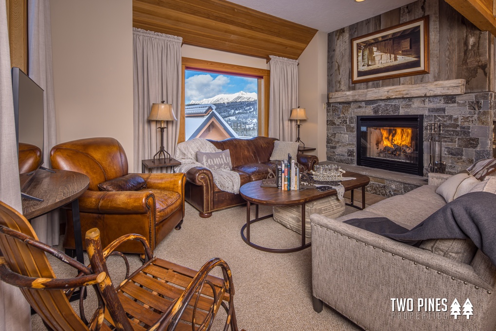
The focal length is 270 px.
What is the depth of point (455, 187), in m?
2.246
